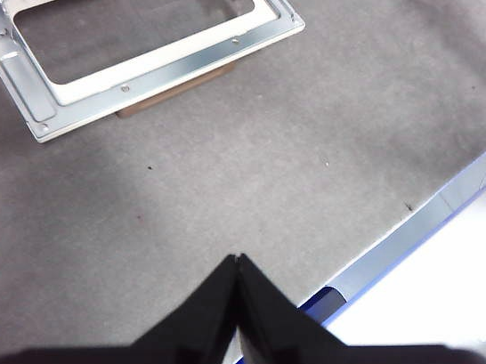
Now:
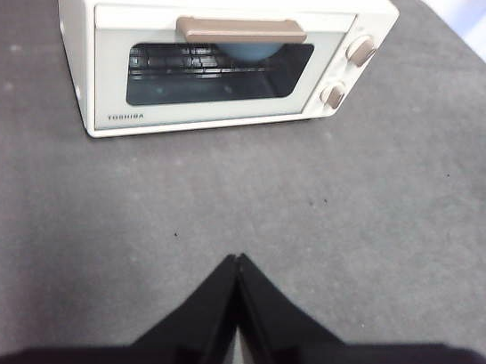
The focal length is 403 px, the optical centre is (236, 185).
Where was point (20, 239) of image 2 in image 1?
out of view
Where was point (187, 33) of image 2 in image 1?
out of view
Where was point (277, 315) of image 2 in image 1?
on the gripper
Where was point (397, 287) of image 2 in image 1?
[359, 115]
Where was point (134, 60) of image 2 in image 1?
out of view
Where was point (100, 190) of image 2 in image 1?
out of view
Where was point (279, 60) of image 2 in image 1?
out of view
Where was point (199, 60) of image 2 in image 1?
out of view
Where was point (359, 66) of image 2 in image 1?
out of view
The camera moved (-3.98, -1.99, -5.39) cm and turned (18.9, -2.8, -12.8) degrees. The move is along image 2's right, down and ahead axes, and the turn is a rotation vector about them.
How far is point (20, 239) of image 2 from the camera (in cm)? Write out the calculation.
Match in image 1: out of view, so can't triangulate
Estimated depth ≈ 40.8 cm
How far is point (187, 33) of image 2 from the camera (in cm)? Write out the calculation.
Match in image 1: out of view, so can't triangulate
Estimated depth ≈ 36.7 cm
